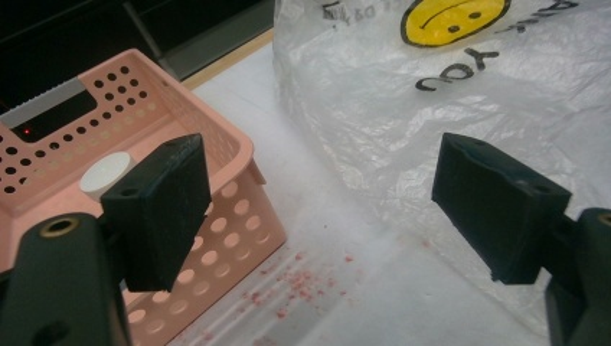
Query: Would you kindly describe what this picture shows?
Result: A gripper is held over a pale surface with red specks, with a pink perforated basket holding a round white item on the left and a translucent plastic bag with a yellow smiley face on the right.
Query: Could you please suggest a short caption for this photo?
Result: Gripper above a speckled work surface
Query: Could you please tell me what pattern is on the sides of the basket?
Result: Rows of round holes
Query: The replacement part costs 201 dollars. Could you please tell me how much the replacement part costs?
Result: The replacement part costs 201 dollars.
Query: For the pink basket located at x=241, y=154 and the spot at x=307, y=182, whose distance to the camera is larger?
Result: The spot at x=307, y=182
